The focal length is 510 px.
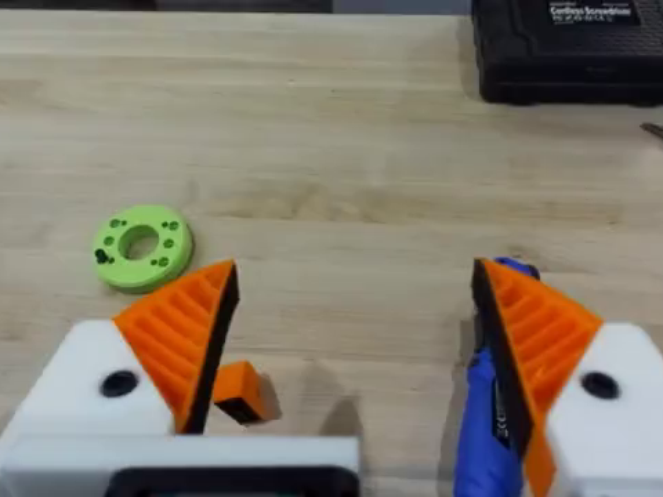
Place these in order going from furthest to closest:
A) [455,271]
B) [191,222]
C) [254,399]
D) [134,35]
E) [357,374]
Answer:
1. [134,35]
2. [191,222]
3. [455,271]
4. [357,374]
5. [254,399]

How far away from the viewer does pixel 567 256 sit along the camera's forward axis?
1.514ft

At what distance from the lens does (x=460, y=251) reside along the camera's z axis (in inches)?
18.54

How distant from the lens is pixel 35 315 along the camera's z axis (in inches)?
18.37

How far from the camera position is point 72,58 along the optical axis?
2.063ft

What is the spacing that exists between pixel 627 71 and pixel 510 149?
14.1cm

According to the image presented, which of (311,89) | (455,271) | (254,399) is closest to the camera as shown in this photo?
(254,399)

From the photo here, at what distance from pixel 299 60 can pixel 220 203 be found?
216 millimetres

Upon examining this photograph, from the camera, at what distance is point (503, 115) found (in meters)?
0.545

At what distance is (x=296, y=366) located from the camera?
1.409 feet

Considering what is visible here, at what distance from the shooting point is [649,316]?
430mm

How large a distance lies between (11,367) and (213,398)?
218mm

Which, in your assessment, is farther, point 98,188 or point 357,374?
point 98,188

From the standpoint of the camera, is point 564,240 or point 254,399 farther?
point 564,240

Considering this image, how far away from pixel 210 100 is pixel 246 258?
0.705ft

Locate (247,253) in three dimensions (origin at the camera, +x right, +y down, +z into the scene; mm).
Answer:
(-79, 4, 484)

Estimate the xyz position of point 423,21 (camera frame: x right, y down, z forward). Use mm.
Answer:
(115, -285, 625)

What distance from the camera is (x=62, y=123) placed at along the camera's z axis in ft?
1.895

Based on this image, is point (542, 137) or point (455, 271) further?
point (542, 137)

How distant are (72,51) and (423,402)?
23.13 inches

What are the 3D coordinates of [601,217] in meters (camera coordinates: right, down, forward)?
(0.261, -0.030, 0.479)

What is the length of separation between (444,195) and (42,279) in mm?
394

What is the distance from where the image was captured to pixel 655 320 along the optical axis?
1.405 feet
